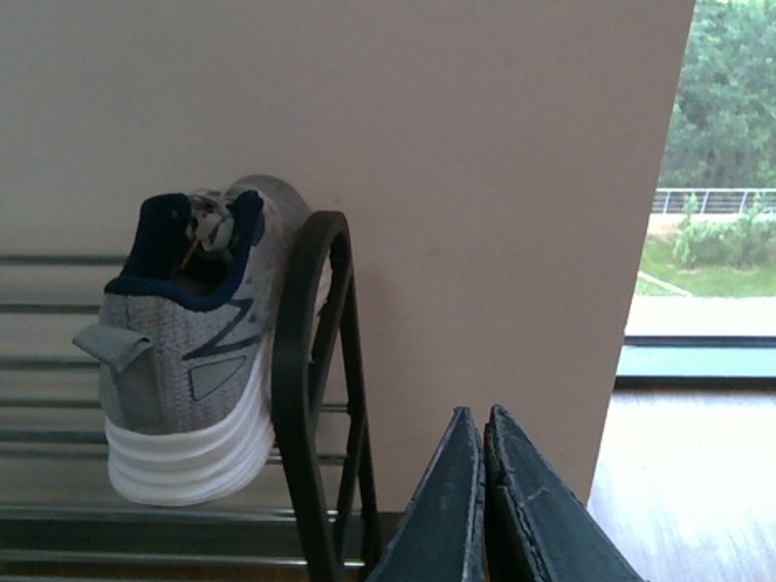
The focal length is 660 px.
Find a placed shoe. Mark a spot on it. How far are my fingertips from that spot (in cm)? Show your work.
Where the fingertips would meet: pixel (480, 427), depth ≈ 10.0 cm
Placed shoe: pixel (181, 341), depth ≈ 28.3 cm
Forward = object depth − fingertip depth = 28.3 − 10.0 = 18.3 cm
Right of the fingertips ≈ -11.4 cm
Down from the fingertips ≈ 0.4 cm
Straight-line distance = √(forward² + right² + down²) = √(18.3² + (-11.4)² + 0.4²) = 21.6 cm
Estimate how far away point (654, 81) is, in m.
0.45
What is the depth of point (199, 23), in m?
0.42
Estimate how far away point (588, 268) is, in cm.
53.3
